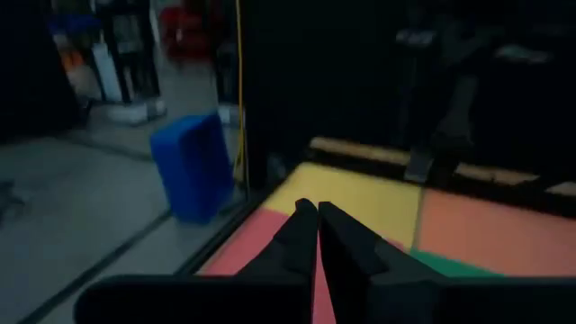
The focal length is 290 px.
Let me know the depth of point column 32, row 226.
1.86 m
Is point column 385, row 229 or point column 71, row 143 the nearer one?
Point column 385, row 229
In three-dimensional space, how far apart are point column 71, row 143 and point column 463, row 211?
3.61 m
